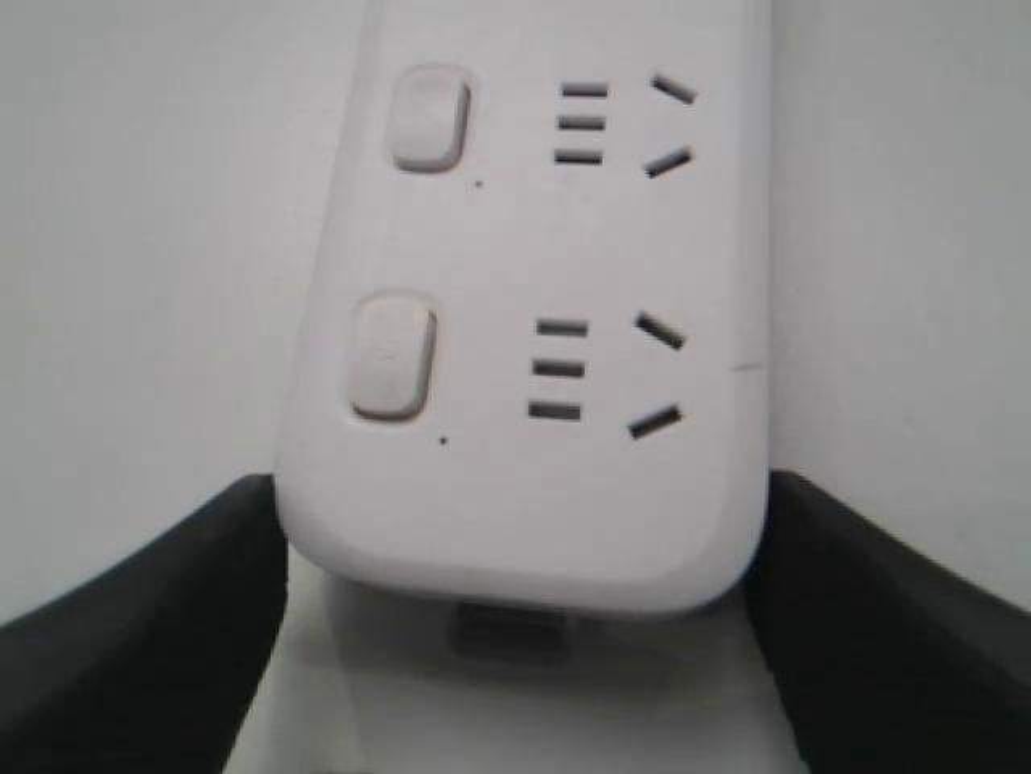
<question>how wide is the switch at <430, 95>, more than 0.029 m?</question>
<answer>No.</answer>
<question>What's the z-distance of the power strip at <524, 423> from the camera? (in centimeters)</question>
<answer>Close to 11.2 cm.</answer>
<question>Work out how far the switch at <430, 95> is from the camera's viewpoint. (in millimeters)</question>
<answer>133 mm or so.</answer>
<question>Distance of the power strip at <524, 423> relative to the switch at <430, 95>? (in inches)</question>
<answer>Best guess: 2.3 in.</answer>
